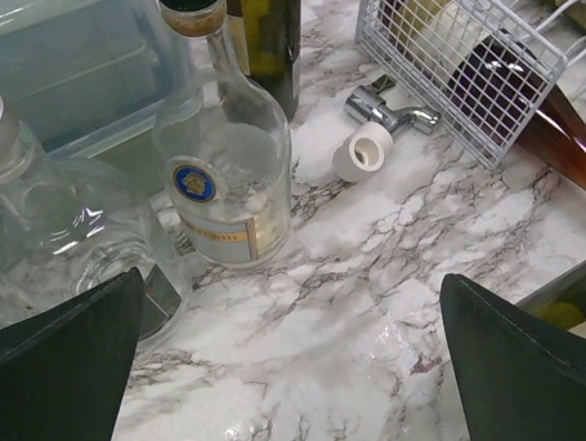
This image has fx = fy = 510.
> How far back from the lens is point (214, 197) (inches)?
about 12.0in
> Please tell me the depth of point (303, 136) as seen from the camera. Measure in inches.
about 19.0in
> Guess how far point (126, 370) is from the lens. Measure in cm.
about 13.9cm
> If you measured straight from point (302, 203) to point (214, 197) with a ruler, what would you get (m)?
about 0.157m
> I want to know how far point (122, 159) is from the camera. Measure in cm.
about 37.1cm
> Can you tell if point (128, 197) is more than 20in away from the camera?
no
